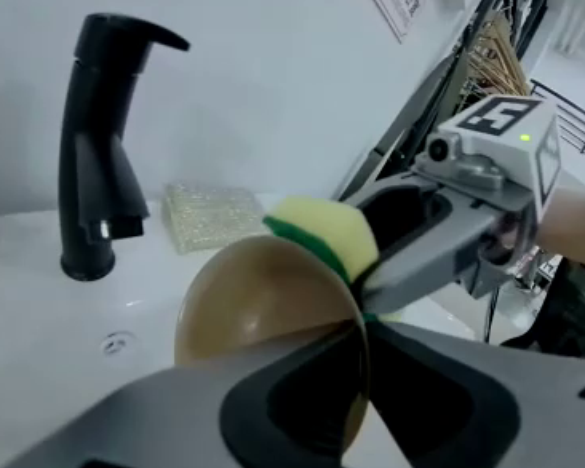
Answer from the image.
Is the distance from the camera to the cloth at (325, 234) smaller than the distance from the camera to pixel (456, 144)? Reply YES or NO.
YES

What's the 3D distance the cloth at (325, 234) to pixel (235, 109)? Measure in centimetres. Just the number.
25.5

Find the real distance, not the image one, between pixel (568, 109) and pixel (229, 218). Measure in centimetres. Just the number.
534.0

Quick sanity check: pixel (235, 109) more than 53 centimeters out from the camera? Reply YES or NO.
NO

Estimate depth: pixel (229, 218). Measure in centimetres. Just the number.
29.7

Estimate the camera's range to pixel (176, 297). Measure in centimetres. Just the number.
21.3

